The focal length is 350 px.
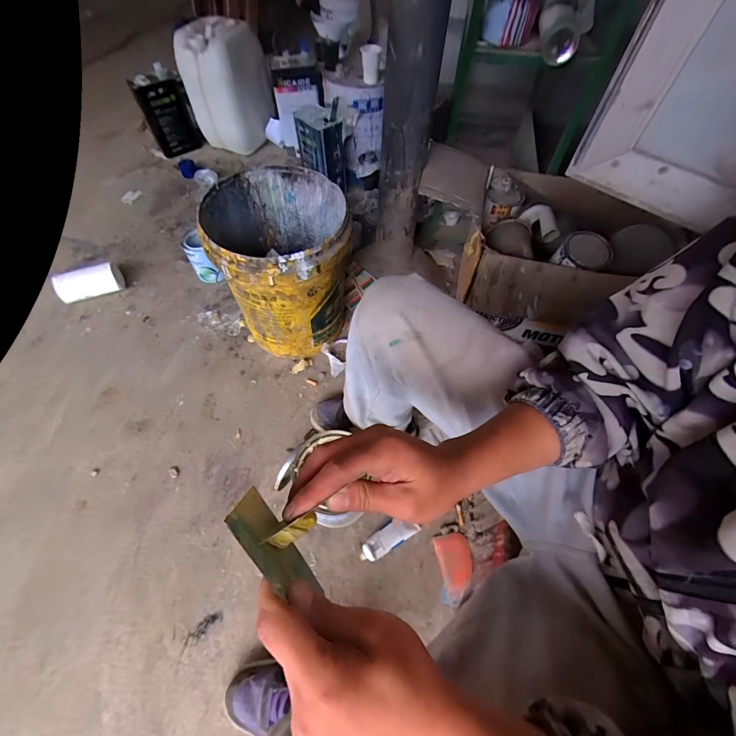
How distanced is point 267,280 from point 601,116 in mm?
548

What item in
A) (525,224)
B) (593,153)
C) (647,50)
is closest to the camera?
(647,50)

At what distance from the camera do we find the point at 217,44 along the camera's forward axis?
1167mm

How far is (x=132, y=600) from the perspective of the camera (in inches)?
26.18

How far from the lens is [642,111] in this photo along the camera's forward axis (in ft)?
1.253

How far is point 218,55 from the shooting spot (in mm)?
1175

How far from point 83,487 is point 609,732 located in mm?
955

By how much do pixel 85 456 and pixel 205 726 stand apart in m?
0.590

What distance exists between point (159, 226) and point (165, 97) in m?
0.520

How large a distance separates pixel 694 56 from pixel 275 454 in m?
0.854

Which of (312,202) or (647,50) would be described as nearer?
(647,50)

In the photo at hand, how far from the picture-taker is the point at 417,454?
0.247 m

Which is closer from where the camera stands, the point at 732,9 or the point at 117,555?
the point at 732,9

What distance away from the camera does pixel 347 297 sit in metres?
1.009

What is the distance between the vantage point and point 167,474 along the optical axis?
0.774 metres

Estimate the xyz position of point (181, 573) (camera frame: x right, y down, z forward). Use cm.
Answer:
(-37.1, 40.9, 68.7)

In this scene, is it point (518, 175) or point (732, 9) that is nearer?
point (732, 9)

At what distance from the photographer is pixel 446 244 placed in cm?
114.1

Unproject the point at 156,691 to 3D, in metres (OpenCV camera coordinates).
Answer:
(-0.366, 0.559, 0.598)

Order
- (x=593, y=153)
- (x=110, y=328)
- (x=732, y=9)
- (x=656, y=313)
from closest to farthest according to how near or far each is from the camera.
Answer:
(x=656, y=313) < (x=732, y=9) < (x=593, y=153) < (x=110, y=328)

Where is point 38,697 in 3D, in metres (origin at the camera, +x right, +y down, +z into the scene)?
(-0.564, 0.565, 0.593)

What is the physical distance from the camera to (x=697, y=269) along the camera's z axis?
26.5 cm

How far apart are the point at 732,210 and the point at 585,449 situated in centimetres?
31.9
